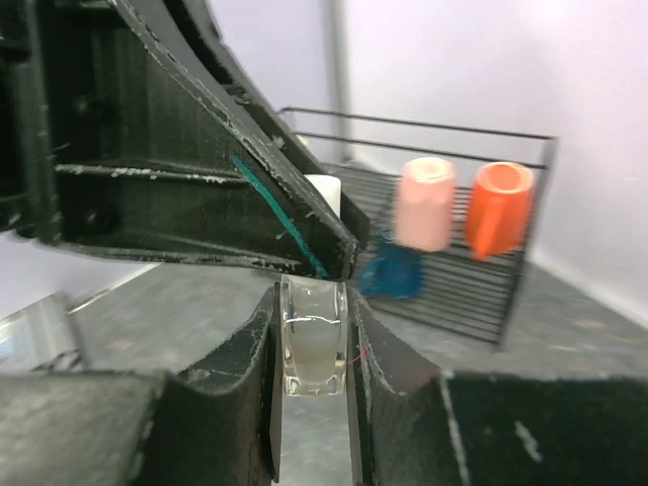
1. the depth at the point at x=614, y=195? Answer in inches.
22.2 in
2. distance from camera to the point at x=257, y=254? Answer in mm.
109 mm
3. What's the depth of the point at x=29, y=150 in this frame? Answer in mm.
97 mm
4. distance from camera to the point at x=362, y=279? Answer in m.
0.625 m
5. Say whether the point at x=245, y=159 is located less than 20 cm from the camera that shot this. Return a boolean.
true
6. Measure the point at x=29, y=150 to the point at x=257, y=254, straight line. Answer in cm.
6.2 cm
